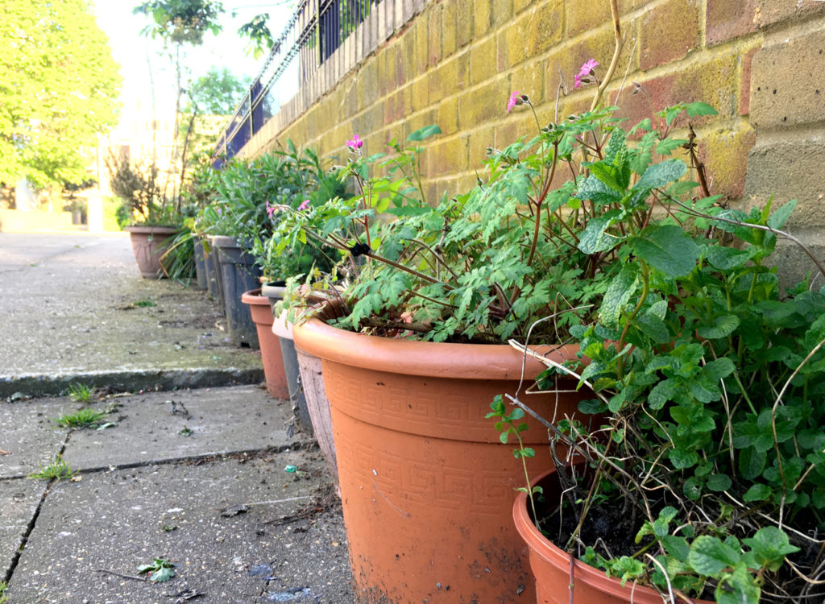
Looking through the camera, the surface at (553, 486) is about 0.868 m away.
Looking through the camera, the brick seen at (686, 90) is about 0.988 m away.
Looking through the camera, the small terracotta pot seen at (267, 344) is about 1.817 m away.
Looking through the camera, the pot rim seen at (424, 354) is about 0.898 m away.
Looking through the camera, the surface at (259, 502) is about 1.320 m away.
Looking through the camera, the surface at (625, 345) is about 0.803 m away.
